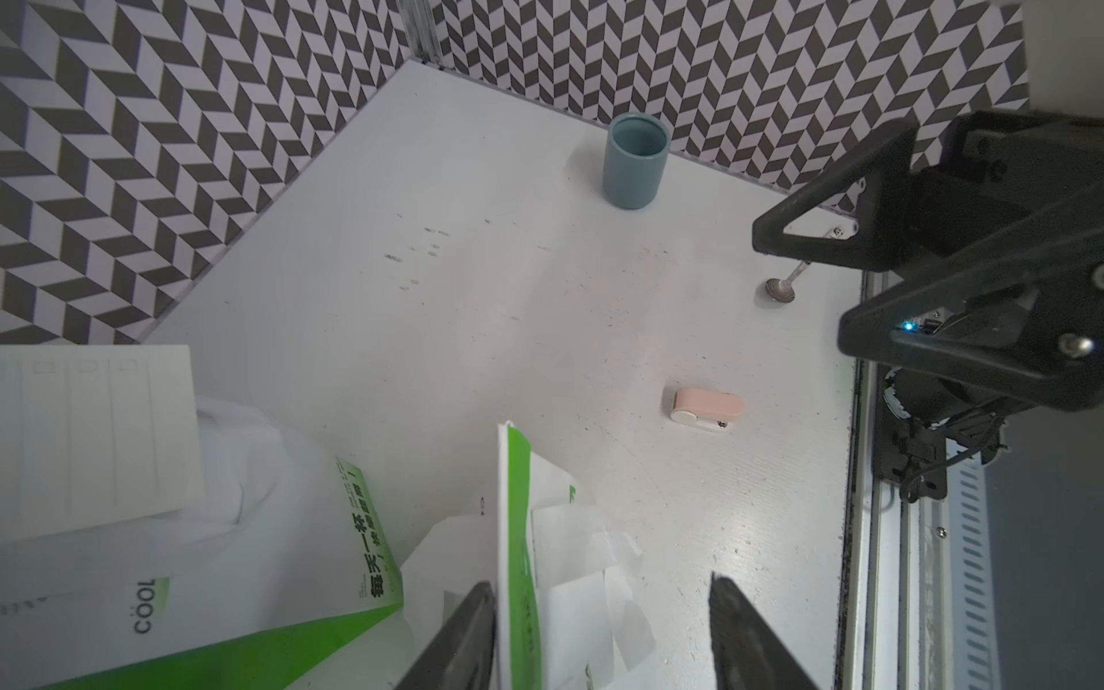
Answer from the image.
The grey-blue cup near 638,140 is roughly 7.0 centimetres across.
